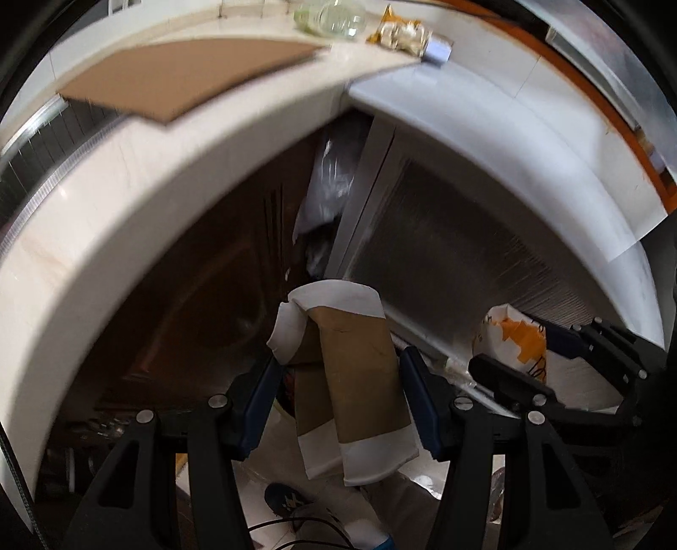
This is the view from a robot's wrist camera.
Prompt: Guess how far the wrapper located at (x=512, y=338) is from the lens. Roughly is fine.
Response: I'd estimate 12 centimeters.

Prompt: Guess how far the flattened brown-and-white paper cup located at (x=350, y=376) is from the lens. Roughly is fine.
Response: I'd estimate 9 centimeters.

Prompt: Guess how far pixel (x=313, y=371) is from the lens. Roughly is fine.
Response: I'd estimate 11 centimeters.

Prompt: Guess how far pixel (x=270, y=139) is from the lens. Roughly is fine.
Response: I'd estimate 14 centimeters.

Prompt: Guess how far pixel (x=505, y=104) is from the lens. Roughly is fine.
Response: I'd estimate 27 centimeters.

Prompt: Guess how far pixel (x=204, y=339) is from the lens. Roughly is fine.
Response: I'd estimate 27 centimeters.

